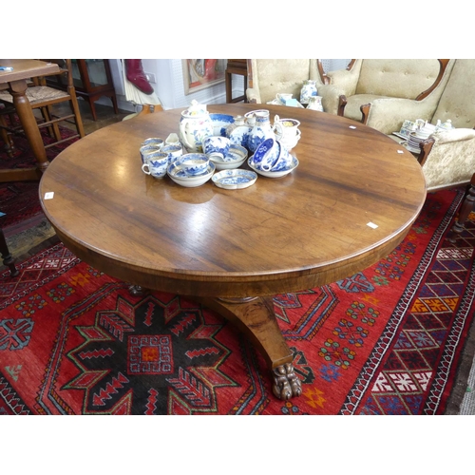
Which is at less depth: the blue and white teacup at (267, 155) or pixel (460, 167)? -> blue and white teacup at (267, 155)
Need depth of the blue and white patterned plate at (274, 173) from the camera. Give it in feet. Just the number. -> 5.0
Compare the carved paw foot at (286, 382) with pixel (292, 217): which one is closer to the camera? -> pixel (292, 217)
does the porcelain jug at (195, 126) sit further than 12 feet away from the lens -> Nope
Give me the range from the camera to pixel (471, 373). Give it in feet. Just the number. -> 5.5
